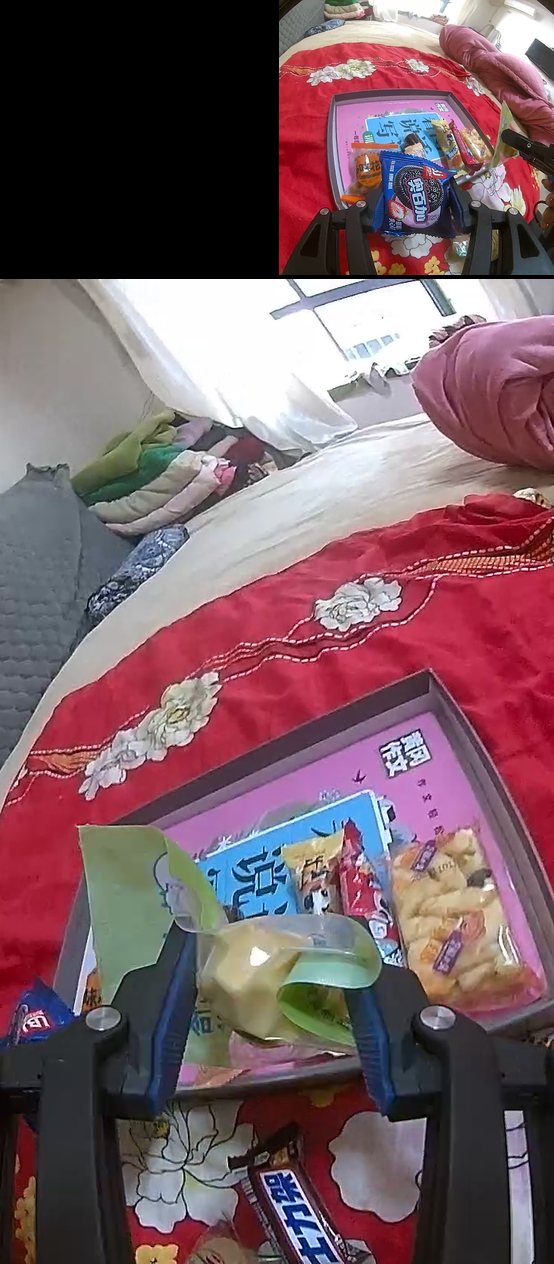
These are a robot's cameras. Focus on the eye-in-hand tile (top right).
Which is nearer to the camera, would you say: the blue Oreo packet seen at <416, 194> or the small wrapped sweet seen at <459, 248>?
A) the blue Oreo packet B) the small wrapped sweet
A) the blue Oreo packet
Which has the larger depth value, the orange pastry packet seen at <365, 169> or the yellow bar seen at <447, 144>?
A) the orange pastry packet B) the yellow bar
B) the yellow bar
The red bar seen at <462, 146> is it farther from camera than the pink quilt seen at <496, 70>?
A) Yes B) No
B) No
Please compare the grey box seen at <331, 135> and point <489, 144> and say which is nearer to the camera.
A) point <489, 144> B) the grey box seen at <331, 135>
B) the grey box seen at <331, 135>
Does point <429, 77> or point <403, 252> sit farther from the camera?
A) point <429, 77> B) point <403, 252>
A) point <429, 77>
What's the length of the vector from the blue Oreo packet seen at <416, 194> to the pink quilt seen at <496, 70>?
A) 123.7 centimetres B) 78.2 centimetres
B) 78.2 centimetres
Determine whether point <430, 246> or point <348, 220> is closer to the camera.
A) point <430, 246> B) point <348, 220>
B) point <348, 220>
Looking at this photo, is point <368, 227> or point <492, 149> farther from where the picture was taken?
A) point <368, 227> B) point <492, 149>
B) point <492, 149>
